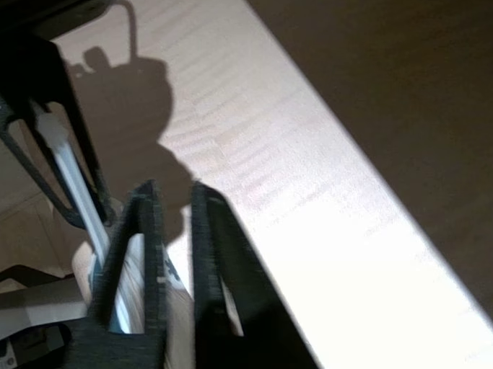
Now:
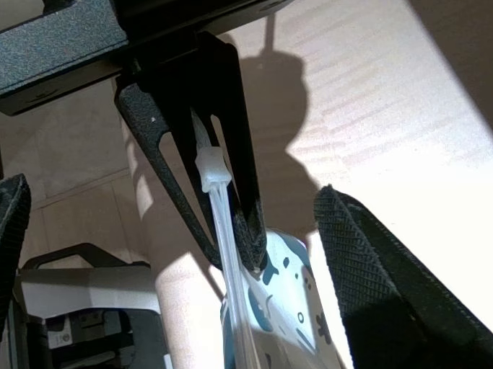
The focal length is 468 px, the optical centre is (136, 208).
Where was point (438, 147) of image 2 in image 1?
[285, 117]
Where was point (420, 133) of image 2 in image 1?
[270, 108]
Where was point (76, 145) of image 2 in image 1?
out of view
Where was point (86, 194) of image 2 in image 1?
[10, 219]
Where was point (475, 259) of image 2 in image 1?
[322, 201]
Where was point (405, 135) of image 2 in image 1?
[259, 112]
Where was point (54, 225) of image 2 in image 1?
out of view
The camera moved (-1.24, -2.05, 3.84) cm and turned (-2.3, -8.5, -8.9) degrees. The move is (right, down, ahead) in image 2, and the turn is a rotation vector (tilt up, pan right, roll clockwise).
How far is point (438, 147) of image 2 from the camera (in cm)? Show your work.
In image 1: (285, 117)
Lens distortion: small
With the camera's turn undone = (285, 117) rotated by (2.3, 8.5, 8.9) degrees = (382, 123)
Disparity in x = 382 - 438 = -56 px
Pixels from centre = 382 - 136 = 246 px
Depth = (focal length · move right - pixels from centre · move ahead) / disparity = (468 · (-1.24) - 246 · 3.84) / (-56) = (-580.32 - 944.64) / (-56) = -1524.96 / (-56) = 27.2 cm
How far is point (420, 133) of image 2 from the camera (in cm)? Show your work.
In image 1: (270, 108)
Lens distortion: small
With the camera's turn undone = (270, 108) rotated by (2.3, 8.5, 8.9) degrees = (367, 111)
Disparity in x = 367 - 420 = -53 px
Pixels from centre = 367 - 136 = 231 px
Depth = (focal length · move right - pixels from centre · move ahead) / disparity = (468 · (-1.24) - 231 · 3.84) / (-53) = (-580.32 - 887.04) / (-53) = -1467.36 / (-53) = 27.7 cm
